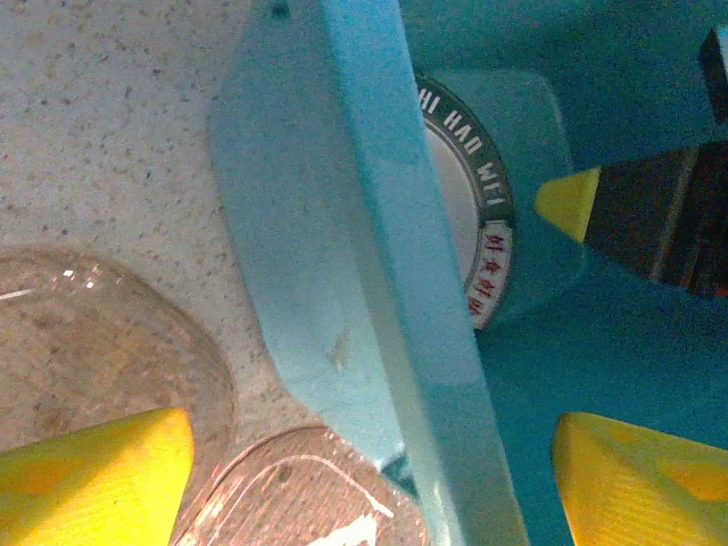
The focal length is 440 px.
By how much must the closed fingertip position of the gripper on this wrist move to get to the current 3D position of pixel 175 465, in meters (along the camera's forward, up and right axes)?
(-0.005, -0.004, -0.039)

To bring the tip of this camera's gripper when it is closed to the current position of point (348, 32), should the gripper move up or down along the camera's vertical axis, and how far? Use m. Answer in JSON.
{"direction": "up", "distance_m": 0.070}

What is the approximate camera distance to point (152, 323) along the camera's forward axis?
0.694 ft

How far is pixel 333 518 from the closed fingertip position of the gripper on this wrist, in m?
0.20

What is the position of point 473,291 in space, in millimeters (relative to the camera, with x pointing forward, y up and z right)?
(296, -13, 73)

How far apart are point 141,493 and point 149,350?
152mm

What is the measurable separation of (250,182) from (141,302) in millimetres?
88

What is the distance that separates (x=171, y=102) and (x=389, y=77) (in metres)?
0.19

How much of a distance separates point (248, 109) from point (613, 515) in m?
0.14

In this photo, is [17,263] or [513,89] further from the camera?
[513,89]

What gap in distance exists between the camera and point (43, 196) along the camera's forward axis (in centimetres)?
19.5

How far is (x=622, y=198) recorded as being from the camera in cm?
19.4

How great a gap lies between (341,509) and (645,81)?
0.35m

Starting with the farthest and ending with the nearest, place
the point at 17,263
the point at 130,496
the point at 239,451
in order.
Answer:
the point at 239,451 → the point at 17,263 → the point at 130,496

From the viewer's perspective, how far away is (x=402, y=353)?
7.3 centimetres

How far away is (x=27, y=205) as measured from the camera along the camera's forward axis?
19.3cm

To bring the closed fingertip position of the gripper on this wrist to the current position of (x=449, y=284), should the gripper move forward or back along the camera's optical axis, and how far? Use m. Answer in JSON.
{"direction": "back", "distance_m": 0.019}

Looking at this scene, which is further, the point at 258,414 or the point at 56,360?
the point at 258,414

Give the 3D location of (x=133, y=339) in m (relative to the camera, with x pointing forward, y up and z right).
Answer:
(0.210, -0.032, -0.110)

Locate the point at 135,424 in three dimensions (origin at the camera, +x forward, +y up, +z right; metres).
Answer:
(0.081, -0.028, -0.042)

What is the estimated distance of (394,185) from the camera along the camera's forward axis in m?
0.07

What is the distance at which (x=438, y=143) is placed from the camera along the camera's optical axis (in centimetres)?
28.0

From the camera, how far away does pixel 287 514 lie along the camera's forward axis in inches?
9.66

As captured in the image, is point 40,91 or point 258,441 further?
point 258,441

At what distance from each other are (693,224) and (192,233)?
0.23 meters

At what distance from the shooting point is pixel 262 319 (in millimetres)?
217

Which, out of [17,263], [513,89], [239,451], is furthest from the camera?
[513,89]
